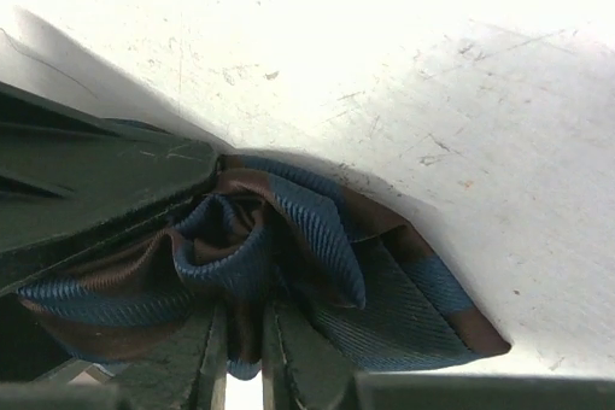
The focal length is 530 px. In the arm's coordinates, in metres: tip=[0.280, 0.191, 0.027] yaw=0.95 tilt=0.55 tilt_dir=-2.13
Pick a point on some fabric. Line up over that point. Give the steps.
Fabric: pixel (282, 232)
Going straight down, the gripper lands at: (275, 247)
Error right in the picture ≈ 0.009 m
Error up in the picture ≈ 0.029 m
Picture right, in the arm's axes = (cos(yaw), sin(yaw)) = (cos(0.95), sin(0.95)) = (0.582, 0.813)
Picture up, in the arm's axes = (-sin(yaw), cos(yaw)) = (-0.813, 0.582)
Move = error right * picture right + error up * picture up = 0.009 * (0.582, 0.813) + 0.029 * (-0.813, 0.582) = (-0.018, 0.024) m
Goal = tip + move = (0.280, 0.191) + (-0.018, 0.024) = (0.262, 0.215) m
Length of the move = sqrt((-0.018)^2 + 0.024^2) = 0.030 m
Lined up before the move (within 0.02 m)? 0.030 >= 0.02, so no
